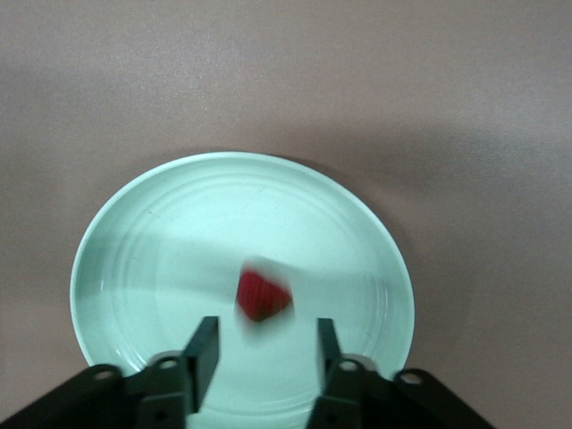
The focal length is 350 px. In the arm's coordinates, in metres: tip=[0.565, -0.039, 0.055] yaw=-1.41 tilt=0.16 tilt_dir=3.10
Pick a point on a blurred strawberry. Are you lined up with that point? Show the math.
Blurred strawberry: at (262, 295)
Spot straight below the gripper: (273, 308)
Offset right in the picture: about -0.007 m
Offset up in the picture: about 0.008 m
Picture right, in the arm's axes = (cos(yaw), sin(yaw)) = (cos(-1.41), sin(-1.41)) = (0.160, -0.987)
Picture up, in the arm's axes = (-sin(yaw), cos(yaw)) = (0.987, 0.160)
Move = offset right * picture right + offset up * picture up = -0.007 * (0.160, -0.987) + 0.008 * (0.987, 0.160) = (0.007, 0.008) m
New position = tip + move = (0.565, -0.039) + (0.007, 0.008) = (0.572, -0.031) m
Distance to move = sqrt(0.007^2 + 0.008^2) = 0.011 m
Lined up (within 0.02 m)? 0.011 < 0.02, so yes
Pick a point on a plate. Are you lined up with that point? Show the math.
Plate: at (170, 232)
Spot straight below the gripper: (273, 308)
Offset right in the picture: about -0.062 m
Offset up in the picture: about 0.042 m
Picture right, in the arm's axes = (cos(yaw), sin(yaw)) = (cos(-1.41), sin(-1.41)) = (0.160, -0.987)
Picture up, in the arm's axes = (-sin(yaw), cos(yaw)) = (0.987, 0.160)
Move = offset right * picture right + offset up * picture up = -0.062 * (0.160, -0.987) + 0.042 * (0.987, 0.160) = (0.032, 0.068) m
New position = tip + move = (0.565, -0.039) + (0.032, 0.068) = (0.597, 0.029) m
Distance to move = sqrt(0.032^2 + 0.068^2) = 0.075 m
Lined up (within 0.02 m)? 0.075 >= 0.02, so no
